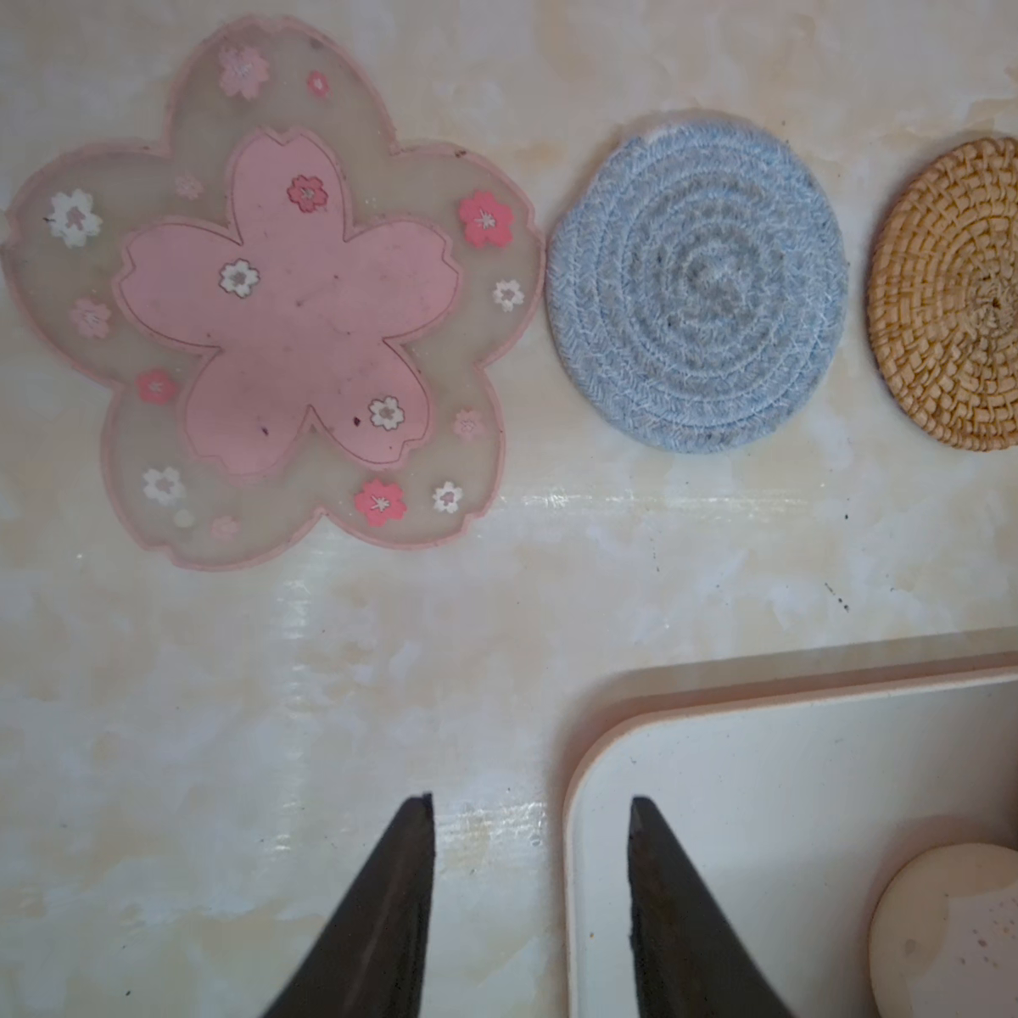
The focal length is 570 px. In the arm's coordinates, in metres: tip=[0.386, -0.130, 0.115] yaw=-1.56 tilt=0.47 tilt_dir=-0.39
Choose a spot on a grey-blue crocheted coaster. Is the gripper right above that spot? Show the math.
Grey-blue crocheted coaster: at (696, 263)
Where the gripper would land: (473, 646)
Error right in the image ≈ 0.075 m
Error up in the image ≈ 0.122 m
Image right, in the arm's axes = (cos(yaw), sin(yaw)) = (cos(-1.56), sin(-1.56)) = (0.011, -1.000)
Image up, in the arm's axes = (-sin(yaw), cos(yaw)) = (1.000, 0.011)
Move = error right × image right + error up × image up = 0.075 × (0.011, -1.000) + 0.122 × (1.000, 0.011) = (0.123, -0.074) m
Goal = tip + move = (0.386, -0.130) + (0.123, -0.074) = (0.509, -0.204) m
Distance to move = √(0.123² + (-0.074)²) = 0.144 m
Lined up (within 0.02 m)? 0.144 ≥ 0.02, so no
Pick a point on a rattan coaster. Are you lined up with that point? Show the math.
Rattan coaster: at (991, 266)
Where the gripper would land: (473, 646)
Error right in the image ≈ 0.194 m
Error up in the image ≈ 0.129 m
Image right, in the arm's axes = (cos(yaw), sin(yaw)) = (cos(-1.56), sin(-1.56)) = (0.011, -1.000)
Image up, in the arm's axes = (-sin(yaw), cos(yaw)) = (1.000, 0.011)
Move = error right × image right + error up × image up = 0.194 × (0.011, -1.000) + 0.129 × (1.000, 0.011) = (0.131, -0.193) m
Goal = tip + move = (0.386, -0.130) + (0.131, -0.193) = (0.517, -0.323) m
Distance to move = √(0.131² + (-0.193)²) = 0.233 m
Lined up (within 0.02 m)? 0.233 ≥ 0.02, so no
